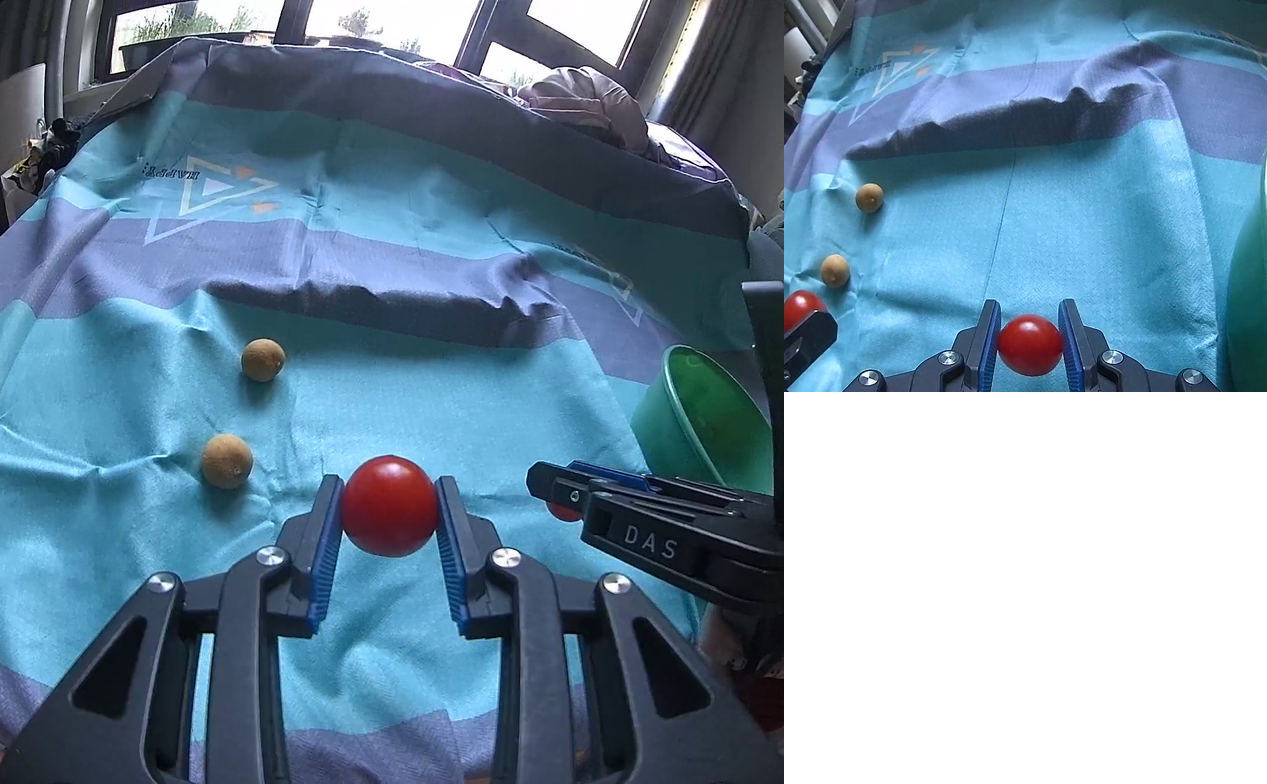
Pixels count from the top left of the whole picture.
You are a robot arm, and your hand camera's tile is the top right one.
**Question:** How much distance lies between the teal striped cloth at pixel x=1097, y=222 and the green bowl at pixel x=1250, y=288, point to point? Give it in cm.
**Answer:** 9.9 cm

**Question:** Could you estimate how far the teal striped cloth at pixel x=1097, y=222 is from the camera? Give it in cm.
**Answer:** 16.2 cm

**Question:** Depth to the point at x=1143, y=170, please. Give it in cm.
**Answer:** 15.0 cm

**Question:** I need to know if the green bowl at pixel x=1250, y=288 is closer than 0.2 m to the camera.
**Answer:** yes

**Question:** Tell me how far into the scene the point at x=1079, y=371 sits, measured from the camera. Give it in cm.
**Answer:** 6.6 cm

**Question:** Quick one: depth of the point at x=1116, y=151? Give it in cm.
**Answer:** 17.8 cm

